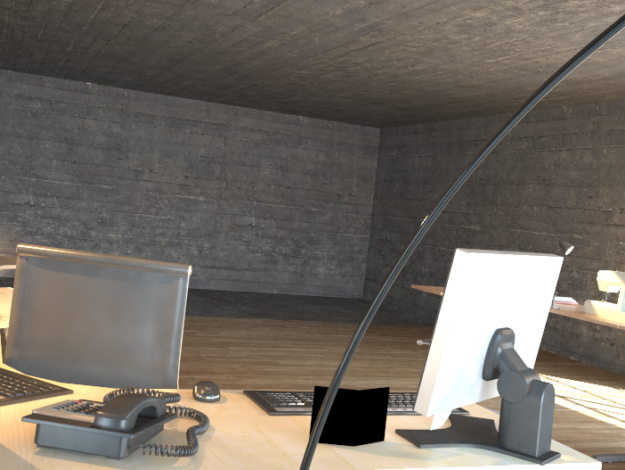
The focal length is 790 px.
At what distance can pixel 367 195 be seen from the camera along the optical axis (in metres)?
11.9

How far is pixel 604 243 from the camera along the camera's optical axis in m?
7.43

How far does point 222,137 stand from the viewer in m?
11.0

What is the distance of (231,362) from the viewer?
5.82 meters

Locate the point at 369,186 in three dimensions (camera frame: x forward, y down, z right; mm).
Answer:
(11899, -732, 872)

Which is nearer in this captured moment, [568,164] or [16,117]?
[568,164]

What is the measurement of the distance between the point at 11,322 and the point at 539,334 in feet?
4.05

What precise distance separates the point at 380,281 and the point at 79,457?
10.3m

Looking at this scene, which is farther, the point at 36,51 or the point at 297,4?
the point at 36,51

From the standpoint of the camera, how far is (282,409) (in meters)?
1.68

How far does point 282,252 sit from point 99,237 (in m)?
2.60

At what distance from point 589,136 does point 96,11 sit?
4788mm

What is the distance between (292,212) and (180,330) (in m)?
9.66

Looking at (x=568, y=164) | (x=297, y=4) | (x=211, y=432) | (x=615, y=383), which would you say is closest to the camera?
(x=211, y=432)

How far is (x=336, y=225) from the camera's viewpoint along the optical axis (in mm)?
11735

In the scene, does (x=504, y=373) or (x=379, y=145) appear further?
(x=379, y=145)

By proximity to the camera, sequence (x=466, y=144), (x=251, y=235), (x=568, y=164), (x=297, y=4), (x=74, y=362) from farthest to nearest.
(x=251, y=235) > (x=466, y=144) > (x=568, y=164) > (x=297, y=4) > (x=74, y=362)

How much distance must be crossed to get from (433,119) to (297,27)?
4.67 m

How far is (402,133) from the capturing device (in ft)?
36.8

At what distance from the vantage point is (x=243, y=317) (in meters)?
8.74

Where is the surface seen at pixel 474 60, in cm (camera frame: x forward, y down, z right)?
(630, -142, 131)

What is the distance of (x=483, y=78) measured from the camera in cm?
701

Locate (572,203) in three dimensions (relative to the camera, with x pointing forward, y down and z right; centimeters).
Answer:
(786, -31, 261)
